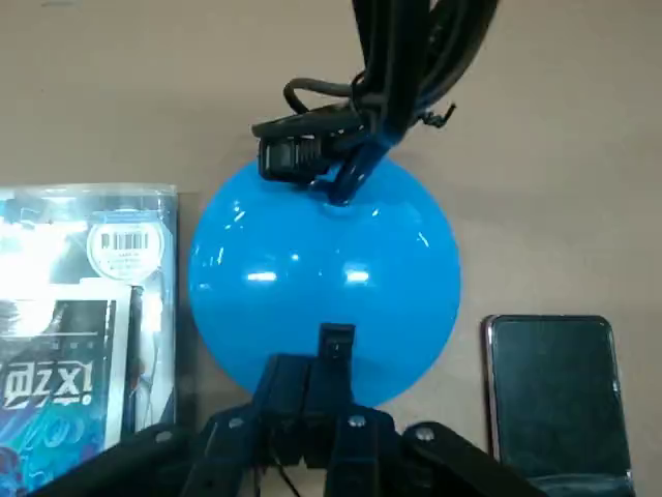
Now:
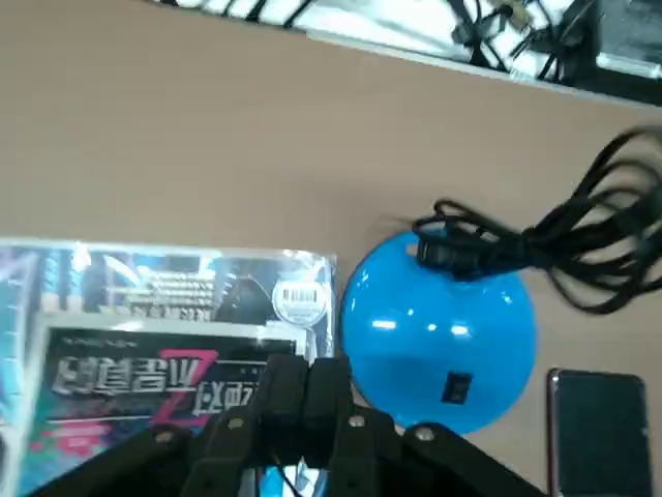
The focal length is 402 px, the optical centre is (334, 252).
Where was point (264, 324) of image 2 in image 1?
[77, 282]
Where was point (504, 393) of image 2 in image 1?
[418, 352]
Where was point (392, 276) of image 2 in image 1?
[253, 208]
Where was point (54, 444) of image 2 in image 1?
out of view
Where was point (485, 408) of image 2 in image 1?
[393, 373]
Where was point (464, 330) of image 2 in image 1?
[360, 272]
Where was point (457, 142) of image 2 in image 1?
[346, 38]
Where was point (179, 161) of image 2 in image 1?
out of view
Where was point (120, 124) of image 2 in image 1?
out of view
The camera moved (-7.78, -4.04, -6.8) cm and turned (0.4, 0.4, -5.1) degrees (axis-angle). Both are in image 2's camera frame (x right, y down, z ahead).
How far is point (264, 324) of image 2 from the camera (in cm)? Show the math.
Same point in image 1: (77, 282)
Lens distortion: small
With the camera's turn undone = (77, 282) rotated by (-0.4, -0.4, 5.1) degrees = (71, 262)
Shift in x = 71 - 264 = -193 px
Pixels from centre = 71 - 334 = -263 px
Depth = (focal length × move right - pixels from centre × move ahead) / shift = (402 × (-7.78) - (-263) × (-6.8)) / (-193) = (-3127.56 - 1788.4) / (-193) = -4915.96 / (-193) = 25.5 cm
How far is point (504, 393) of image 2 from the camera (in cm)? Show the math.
Same point in image 1: (418, 352)
Lens distortion: small
With the camera's turn undone = (418, 352) rotated by (-0.4, -0.4, 5.1) degrees = (406, 362)
Shift in x = 406 - 504 = -98 px
Pixels from centre = 406 - 334 = 72 px
Depth = (focal length × move right - pixels from centre × move ahead) / shift = (402 × (-7.78) - 72 × (-6.8)) / (-98) = (-3127.56 - (-489.6)) / (-98) = -2637.96 / (-98) = 26.9 cm
